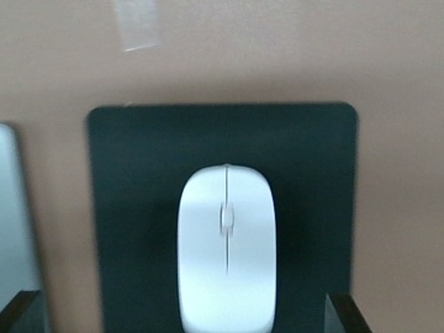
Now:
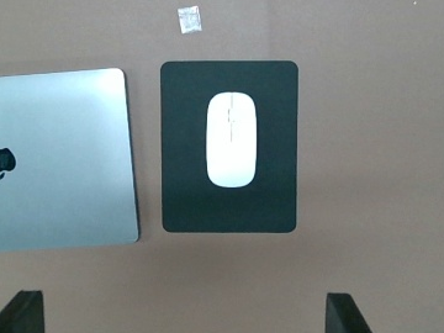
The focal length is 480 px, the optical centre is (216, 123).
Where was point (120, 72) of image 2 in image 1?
[5, 130]
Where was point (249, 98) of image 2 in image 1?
[261, 177]
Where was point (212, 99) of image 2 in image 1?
[189, 183]
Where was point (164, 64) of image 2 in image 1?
[93, 113]
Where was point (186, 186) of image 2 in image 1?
[147, 331]
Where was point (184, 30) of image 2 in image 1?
[127, 43]
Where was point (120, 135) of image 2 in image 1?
[15, 248]
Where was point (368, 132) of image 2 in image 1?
out of view
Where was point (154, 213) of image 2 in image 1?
out of view
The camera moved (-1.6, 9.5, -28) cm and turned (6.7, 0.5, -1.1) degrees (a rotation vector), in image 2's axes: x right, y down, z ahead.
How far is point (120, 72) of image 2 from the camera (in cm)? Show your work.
Match in image 1: (5, 130)
Lens distortion: small
Corrected for the turn = (5, 130) rotated by (-6.7, -0.5, 1.1) degrees = (-2, 182)
Parallax in x = -2 - 120 = -122 px
Pixels from centre = -2 - 216 = -218 px
Depth = (focal length * move right - pixels from centre * move ahead) / parallax = (480 * (-1.6) - (-218) * (-28)) / (-122) = (-768 - 6104) / (-122) = -6872 / (-122) = 56.3 cm
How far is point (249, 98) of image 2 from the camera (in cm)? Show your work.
Match in image 1: (261, 177)
Lens distortion: small
Corrected for the turn = (261, 177) rotated by (-6.7, -0.5, 1.1) degrees = (256, 236)
Parallax in y = 236 - 98 = 138 px
Pixels from centre = 236 - 123 = 113 px
Depth = (focal length * move down - pixels from centre * move ahead) / parallax = (480 * 9.5 - 113 * (-28)) / 138 = (4560 - (-3164)) / 138 = 7724 / 138 = 56.0 cm
